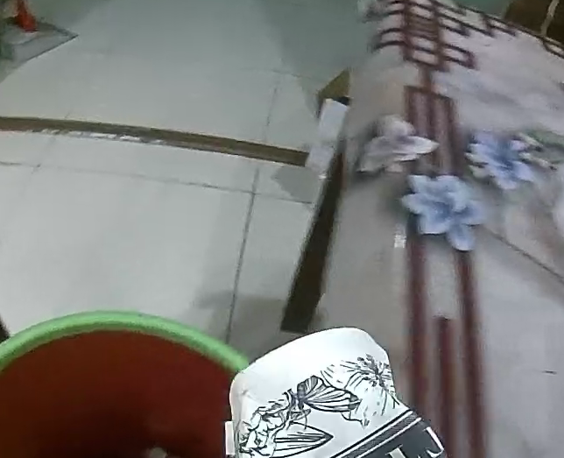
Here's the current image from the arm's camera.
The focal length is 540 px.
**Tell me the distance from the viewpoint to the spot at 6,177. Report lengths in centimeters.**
It's 122.1 centimeters away.

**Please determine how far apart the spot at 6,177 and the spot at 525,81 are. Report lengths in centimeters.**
117.8 centimeters

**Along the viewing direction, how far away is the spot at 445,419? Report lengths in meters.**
That's 0.232 meters.

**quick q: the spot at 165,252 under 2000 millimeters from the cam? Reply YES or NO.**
YES

